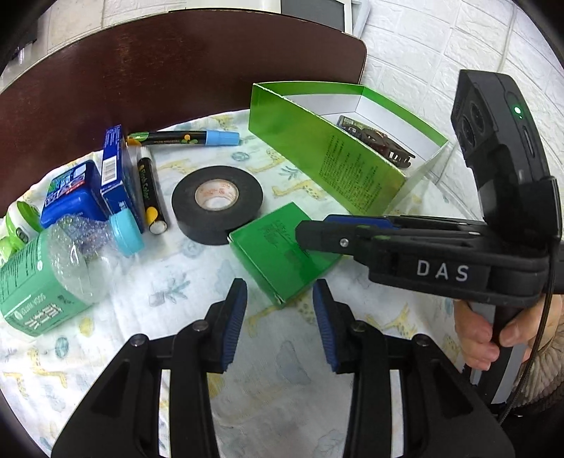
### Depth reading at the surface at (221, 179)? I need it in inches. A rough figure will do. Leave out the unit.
7

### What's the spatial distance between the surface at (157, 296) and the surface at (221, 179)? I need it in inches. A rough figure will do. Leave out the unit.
4

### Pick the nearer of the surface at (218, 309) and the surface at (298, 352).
surface at (218, 309)

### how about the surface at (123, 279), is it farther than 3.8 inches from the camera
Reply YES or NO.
YES.

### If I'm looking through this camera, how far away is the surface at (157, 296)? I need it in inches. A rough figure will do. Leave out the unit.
5

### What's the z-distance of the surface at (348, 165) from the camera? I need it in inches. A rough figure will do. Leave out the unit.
7

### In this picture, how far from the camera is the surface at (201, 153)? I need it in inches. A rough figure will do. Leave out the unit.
9

